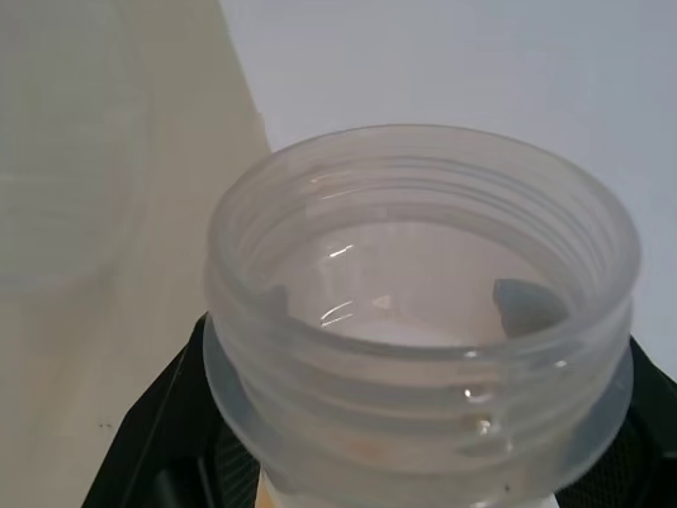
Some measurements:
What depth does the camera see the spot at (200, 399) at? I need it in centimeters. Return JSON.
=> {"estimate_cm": 7}
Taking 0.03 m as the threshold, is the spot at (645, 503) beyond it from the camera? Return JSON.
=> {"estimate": true}
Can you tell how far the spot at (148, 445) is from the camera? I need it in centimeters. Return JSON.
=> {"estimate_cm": 6}
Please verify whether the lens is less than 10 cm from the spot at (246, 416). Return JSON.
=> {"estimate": true}
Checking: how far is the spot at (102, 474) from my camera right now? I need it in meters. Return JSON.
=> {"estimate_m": 0.06}
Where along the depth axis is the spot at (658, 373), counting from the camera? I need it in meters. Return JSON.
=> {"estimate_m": 0.07}
